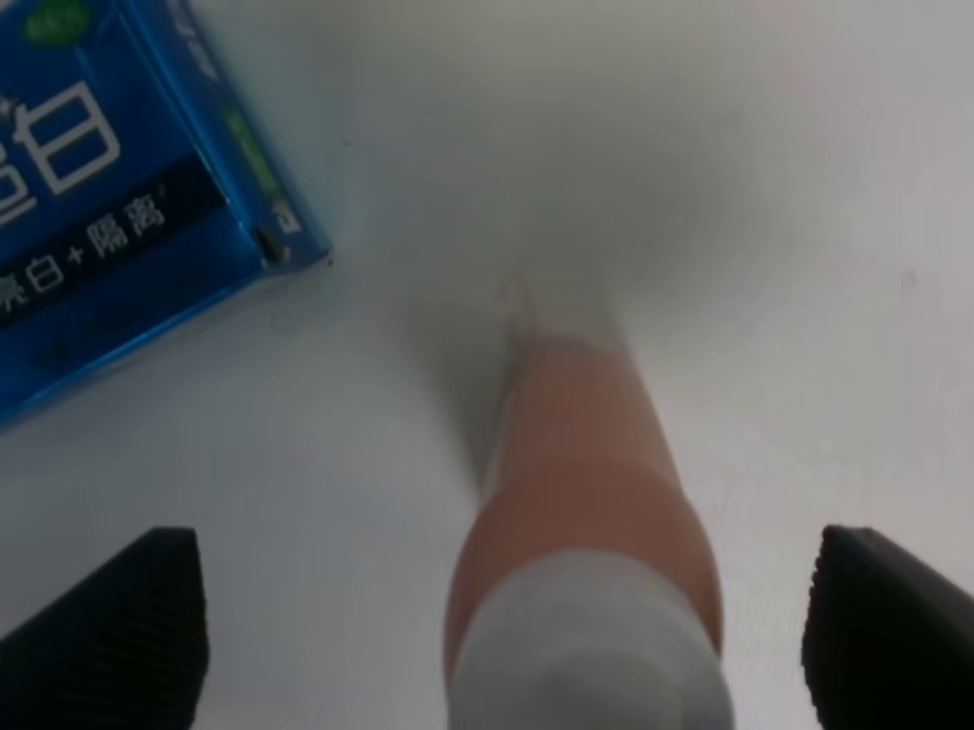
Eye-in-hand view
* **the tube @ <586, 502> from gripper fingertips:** 0.023 m.
